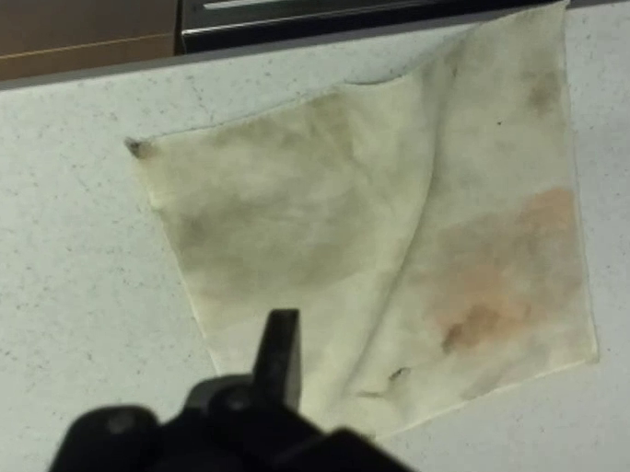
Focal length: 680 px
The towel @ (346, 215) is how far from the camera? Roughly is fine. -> 443 mm, roughly.
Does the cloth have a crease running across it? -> Yes, a long crease runs across the cloth.
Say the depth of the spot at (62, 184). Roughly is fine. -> Maybe 410 mm.
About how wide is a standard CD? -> About 12 centimetres
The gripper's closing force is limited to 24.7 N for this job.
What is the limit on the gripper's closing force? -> The closing force is limited to 24.7 N.
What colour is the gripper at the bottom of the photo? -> Black
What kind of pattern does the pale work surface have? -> Small dark speckles
